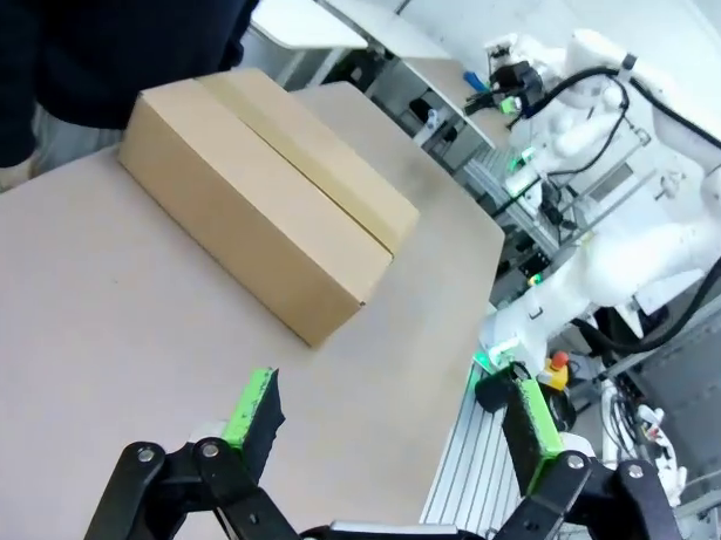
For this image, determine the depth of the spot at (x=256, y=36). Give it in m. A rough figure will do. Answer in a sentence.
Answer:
Relative to the camera, the spot at (x=256, y=36) sits at a depth of 1.20m.
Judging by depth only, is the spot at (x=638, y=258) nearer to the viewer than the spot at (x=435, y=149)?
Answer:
yep
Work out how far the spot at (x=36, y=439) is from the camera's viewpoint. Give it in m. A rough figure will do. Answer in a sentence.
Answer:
The estimated depth of the spot at (x=36, y=439) from the camera is 0.26m.
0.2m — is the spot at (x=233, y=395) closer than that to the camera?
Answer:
nope
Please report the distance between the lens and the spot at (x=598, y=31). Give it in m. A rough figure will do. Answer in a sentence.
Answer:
From the viewpoint of this photo, the spot at (x=598, y=31) is 2.44m away.
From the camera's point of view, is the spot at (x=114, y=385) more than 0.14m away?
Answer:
yep
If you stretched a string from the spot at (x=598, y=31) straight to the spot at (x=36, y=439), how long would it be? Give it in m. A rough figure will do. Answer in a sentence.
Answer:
The 3D distance between the spot at (x=598, y=31) and the spot at (x=36, y=439) comes to 3.55m.
